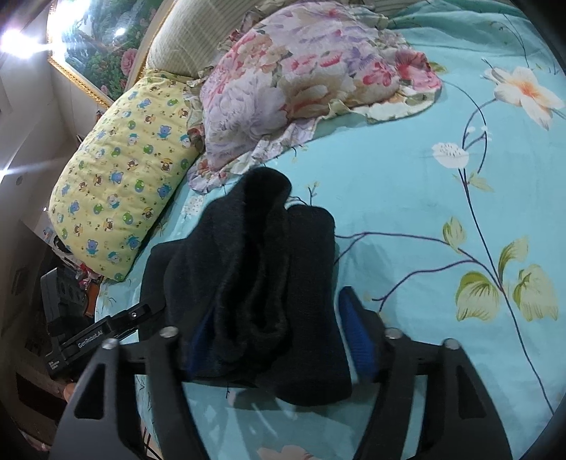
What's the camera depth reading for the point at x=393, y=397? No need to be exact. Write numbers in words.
four centimetres

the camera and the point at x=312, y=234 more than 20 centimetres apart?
no

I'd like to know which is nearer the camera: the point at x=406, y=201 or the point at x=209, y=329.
the point at x=209, y=329

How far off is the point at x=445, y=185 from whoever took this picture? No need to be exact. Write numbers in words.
twelve centimetres

